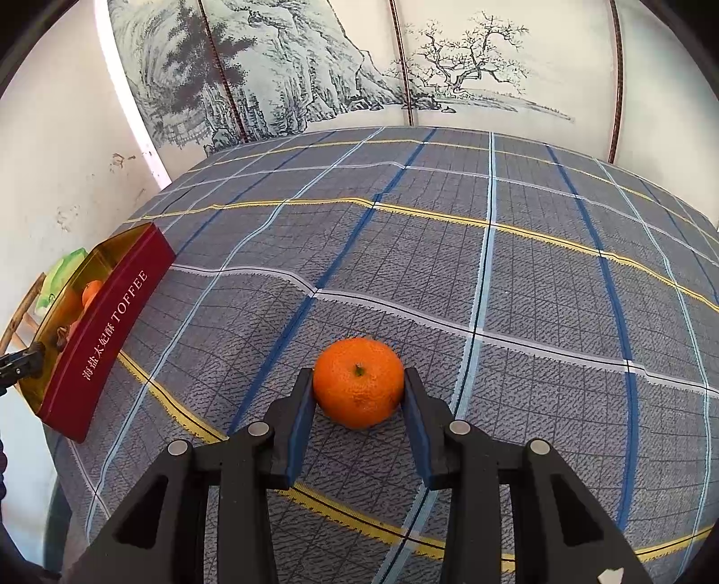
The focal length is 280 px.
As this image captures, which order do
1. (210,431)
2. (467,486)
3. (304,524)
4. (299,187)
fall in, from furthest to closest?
(299,187) → (210,431) → (304,524) → (467,486)

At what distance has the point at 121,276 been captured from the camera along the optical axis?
18.6cm

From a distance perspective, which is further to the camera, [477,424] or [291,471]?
[477,424]

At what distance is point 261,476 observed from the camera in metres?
0.062

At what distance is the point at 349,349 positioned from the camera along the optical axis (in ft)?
0.367

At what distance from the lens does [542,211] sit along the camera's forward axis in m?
0.207

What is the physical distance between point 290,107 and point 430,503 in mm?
808

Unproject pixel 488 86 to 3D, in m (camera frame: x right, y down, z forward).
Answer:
(0.275, -0.459, 0.396)

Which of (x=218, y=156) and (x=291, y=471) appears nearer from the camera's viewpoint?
(x=291, y=471)

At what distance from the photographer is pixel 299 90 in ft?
1.756

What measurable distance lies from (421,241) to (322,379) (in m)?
0.135

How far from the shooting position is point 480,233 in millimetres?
196

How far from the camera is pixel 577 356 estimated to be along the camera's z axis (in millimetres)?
116

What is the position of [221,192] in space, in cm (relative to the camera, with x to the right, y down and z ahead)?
(-21.0, -17.3, 36.5)

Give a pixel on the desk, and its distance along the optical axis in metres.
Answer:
(494, 279), 0.164 metres

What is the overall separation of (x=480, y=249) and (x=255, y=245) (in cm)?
19.0

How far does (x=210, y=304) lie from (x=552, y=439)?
0.238m

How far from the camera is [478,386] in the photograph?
12.2 centimetres
